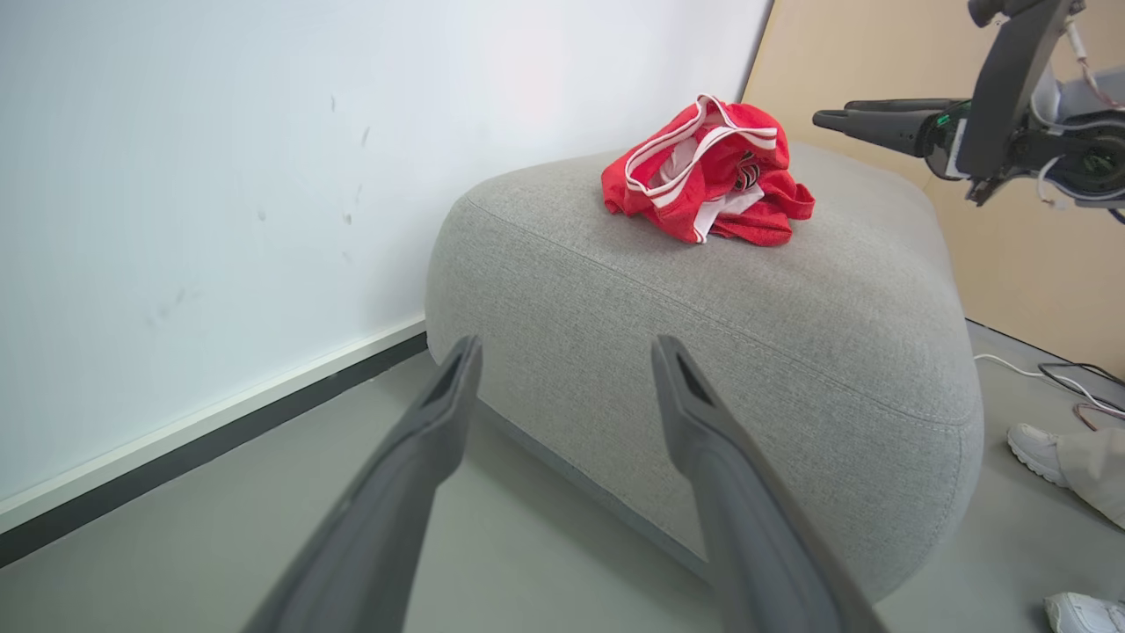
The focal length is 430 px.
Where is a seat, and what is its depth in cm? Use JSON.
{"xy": [747, 352], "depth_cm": 33.0}
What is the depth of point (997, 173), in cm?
23.0
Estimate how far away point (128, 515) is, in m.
0.41
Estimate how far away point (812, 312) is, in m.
0.34
